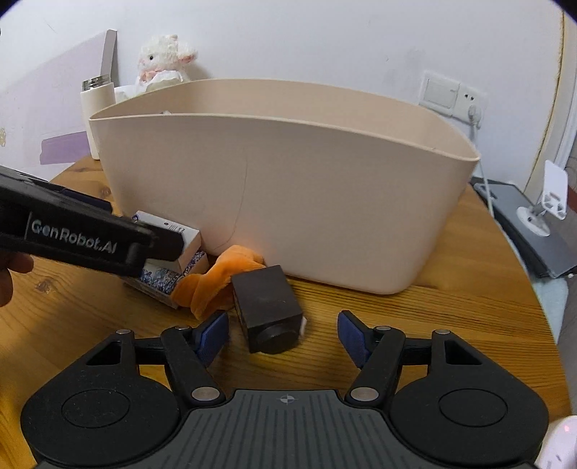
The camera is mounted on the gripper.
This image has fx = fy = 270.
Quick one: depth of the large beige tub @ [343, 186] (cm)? about 13.3 centimetres
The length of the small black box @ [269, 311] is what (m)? about 0.053 metres
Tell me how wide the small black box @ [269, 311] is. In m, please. about 0.034 metres
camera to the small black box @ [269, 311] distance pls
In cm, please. about 14.6 centimetres
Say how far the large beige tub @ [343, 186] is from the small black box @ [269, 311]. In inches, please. about 3.1 inches
